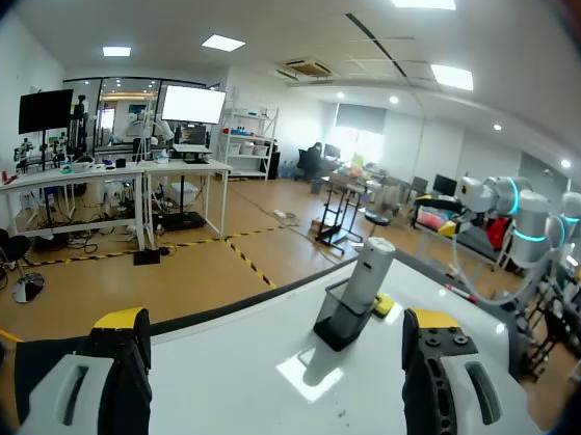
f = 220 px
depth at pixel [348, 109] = 5.05 m
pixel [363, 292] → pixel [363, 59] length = 3.61 m
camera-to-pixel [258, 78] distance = 4.28 m
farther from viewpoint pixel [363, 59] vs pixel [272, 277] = pixel [363, 59]
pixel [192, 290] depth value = 1.39 m
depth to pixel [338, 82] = 3.90 m
